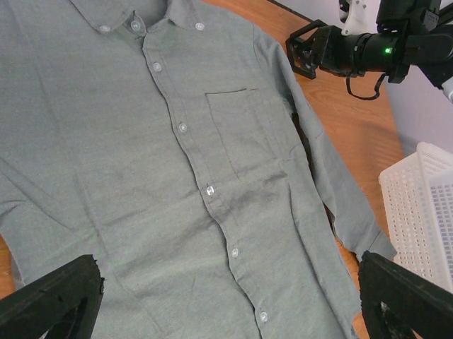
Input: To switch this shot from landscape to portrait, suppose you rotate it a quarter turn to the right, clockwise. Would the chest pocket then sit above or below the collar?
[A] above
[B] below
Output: B
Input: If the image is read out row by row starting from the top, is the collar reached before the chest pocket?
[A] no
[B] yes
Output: B
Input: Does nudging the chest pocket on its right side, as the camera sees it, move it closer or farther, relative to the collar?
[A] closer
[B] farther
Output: A
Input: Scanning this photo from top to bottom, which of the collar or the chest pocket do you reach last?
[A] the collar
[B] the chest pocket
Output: B
